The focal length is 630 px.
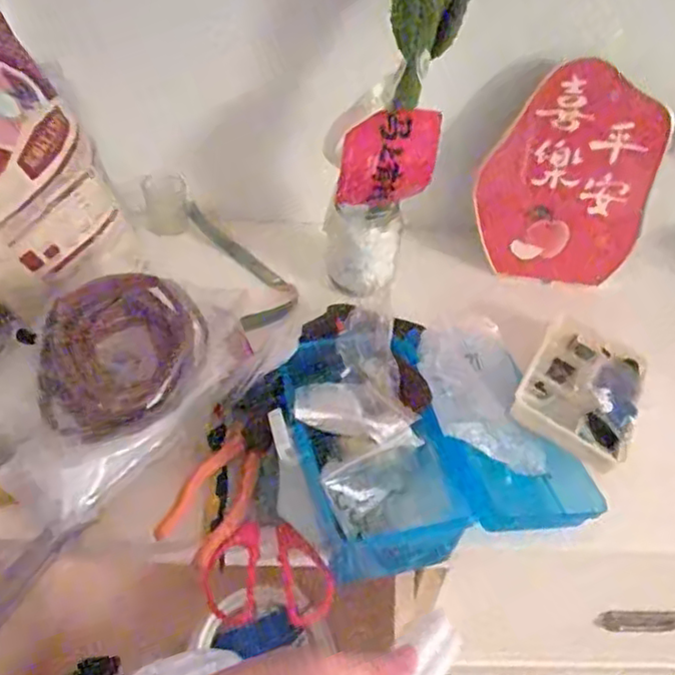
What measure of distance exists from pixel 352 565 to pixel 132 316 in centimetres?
25.6

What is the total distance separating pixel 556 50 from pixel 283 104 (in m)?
0.306

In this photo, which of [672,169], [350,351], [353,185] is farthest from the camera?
[672,169]

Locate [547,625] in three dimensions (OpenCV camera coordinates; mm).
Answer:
(217, 298, 652)

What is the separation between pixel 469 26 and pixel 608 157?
7.99 inches

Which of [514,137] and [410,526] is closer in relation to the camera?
[410,526]

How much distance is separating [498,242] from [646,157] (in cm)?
17.4

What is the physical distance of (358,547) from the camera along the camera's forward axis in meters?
0.464

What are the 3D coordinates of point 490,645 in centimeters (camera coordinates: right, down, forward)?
(16.0, 32.2, 65.9)

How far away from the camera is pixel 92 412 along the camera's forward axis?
47.8cm

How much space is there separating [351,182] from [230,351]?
0.212 meters

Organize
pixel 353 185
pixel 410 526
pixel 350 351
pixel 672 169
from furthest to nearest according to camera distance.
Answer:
1. pixel 672 169
2. pixel 353 185
3. pixel 350 351
4. pixel 410 526

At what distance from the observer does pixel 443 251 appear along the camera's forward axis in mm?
766

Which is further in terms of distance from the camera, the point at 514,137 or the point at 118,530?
the point at 514,137

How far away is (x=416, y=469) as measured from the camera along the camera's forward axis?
47.3cm

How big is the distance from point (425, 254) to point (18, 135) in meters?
0.452

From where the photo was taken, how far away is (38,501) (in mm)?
468

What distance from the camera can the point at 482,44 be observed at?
655 millimetres

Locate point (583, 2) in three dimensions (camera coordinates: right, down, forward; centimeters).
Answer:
(24.8, -33.9, 63.8)

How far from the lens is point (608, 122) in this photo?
0.657 m

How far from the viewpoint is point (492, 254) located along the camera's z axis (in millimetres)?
733

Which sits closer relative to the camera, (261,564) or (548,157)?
(261,564)

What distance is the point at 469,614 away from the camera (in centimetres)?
66.4
